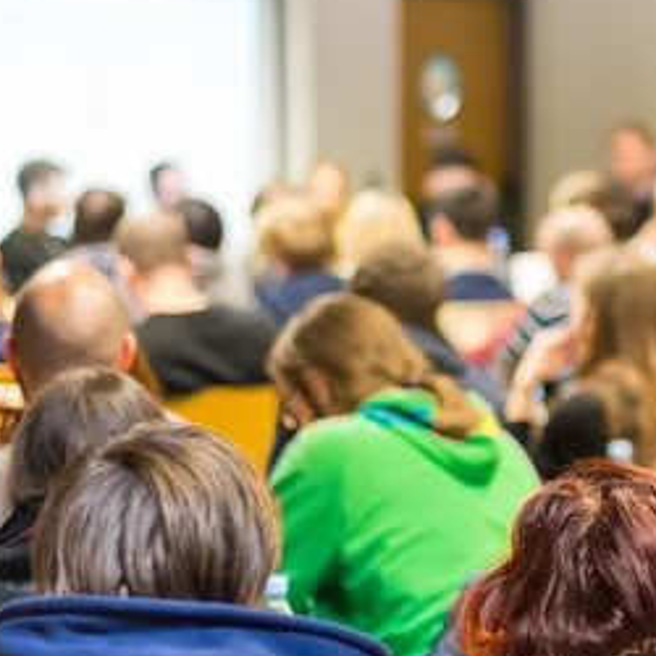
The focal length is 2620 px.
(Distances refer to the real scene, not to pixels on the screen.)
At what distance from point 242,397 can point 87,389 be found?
11.0 feet

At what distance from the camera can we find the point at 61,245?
1009cm

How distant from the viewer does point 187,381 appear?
274 inches

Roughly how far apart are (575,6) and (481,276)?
5972 millimetres

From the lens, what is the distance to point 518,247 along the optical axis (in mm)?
14338

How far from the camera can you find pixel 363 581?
4744mm

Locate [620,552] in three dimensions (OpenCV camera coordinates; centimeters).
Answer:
(33, 25, 291)

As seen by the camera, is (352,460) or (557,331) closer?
(352,460)

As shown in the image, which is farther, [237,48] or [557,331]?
[237,48]

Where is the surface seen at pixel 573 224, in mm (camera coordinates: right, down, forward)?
(783, -331, 8361)

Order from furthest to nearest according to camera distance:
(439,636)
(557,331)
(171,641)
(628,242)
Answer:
(628,242) → (557,331) → (439,636) → (171,641)

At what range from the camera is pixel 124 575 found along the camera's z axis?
2598mm

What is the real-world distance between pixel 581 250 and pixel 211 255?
2.05 metres

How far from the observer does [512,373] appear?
310 inches

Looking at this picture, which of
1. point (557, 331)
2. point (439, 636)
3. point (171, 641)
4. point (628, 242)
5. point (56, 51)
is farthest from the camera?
point (56, 51)

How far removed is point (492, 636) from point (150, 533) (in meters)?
0.52

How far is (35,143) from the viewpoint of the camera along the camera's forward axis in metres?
12.0

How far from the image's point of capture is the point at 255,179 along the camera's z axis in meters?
12.7

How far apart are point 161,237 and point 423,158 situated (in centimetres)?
676

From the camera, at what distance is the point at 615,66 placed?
1464 cm

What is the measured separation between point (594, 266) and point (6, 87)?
19.0 feet

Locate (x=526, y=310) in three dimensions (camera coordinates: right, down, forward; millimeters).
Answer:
(619, -53, 8179)

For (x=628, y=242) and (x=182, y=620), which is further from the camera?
(x=628, y=242)
